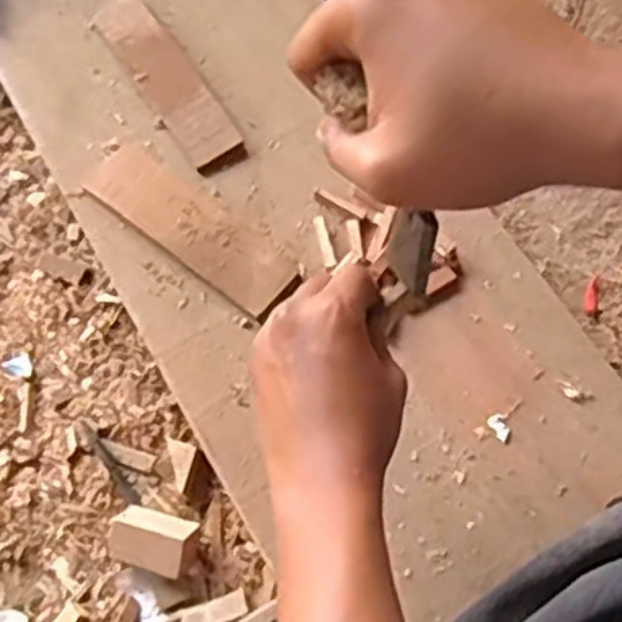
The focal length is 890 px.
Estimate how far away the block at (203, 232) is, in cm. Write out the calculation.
Edges: (102, 160), (283, 297)
Physical size ≈ 17.5 cm
Size in pixels = √((283 - 102)² + (297 - 160)²) = 227 px
Distance = focal length × physical size / size in pixels = 890 × 17.5 / 227 = 68.6 cm
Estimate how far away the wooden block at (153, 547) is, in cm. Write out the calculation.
Edges: (109, 529), (193, 553)
Physical size ≈ 6.2 cm
Size in pixels = √((193 - 109)² + (553 - 529)²) = 87 px
Distance = focal length × physical size / size in pixels = 890 × 6.2 / 87 = 63.4 cm
